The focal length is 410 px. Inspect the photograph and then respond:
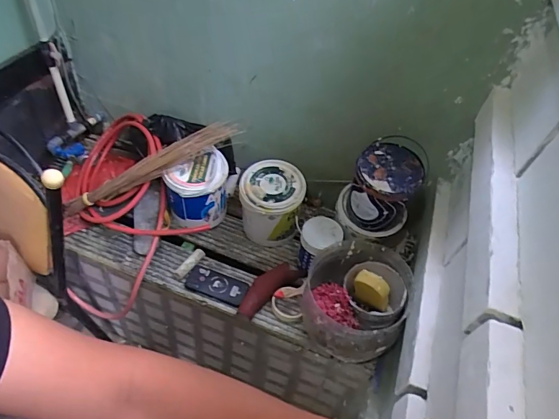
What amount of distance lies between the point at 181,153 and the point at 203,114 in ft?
1.082

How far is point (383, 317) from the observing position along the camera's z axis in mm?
944

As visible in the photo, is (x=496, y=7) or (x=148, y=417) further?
(x=496, y=7)

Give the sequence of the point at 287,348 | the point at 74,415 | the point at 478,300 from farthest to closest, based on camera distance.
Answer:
the point at 287,348, the point at 478,300, the point at 74,415

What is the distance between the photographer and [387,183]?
3.034 ft

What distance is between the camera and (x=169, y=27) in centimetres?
108.7

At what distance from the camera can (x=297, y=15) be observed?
3.174 feet

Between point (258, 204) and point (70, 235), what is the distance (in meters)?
0.546

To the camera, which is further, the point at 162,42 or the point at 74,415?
the point at 162,42

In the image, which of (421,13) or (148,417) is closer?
(148,417)

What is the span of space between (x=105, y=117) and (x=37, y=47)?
0.319m

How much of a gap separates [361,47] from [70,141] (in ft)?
2.917

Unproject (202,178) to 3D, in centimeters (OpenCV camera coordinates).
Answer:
(-21.0, -8.6, 110.8)

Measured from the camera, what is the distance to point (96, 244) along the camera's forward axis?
3.742ft

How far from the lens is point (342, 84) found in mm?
1143

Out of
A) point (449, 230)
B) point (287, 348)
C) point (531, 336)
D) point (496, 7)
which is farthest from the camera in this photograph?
point (287, 348)

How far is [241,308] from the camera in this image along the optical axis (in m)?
1.067

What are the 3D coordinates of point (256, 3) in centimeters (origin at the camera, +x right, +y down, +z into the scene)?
(-5.3, -46.5, 92.0)

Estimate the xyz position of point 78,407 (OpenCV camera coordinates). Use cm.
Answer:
(-16.2, 15.9, 32.3)

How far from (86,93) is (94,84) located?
0.046 m

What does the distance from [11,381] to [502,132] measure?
86.5 cm

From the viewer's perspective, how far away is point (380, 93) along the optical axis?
1.121 meters

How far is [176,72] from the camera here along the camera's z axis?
1224 millimetres
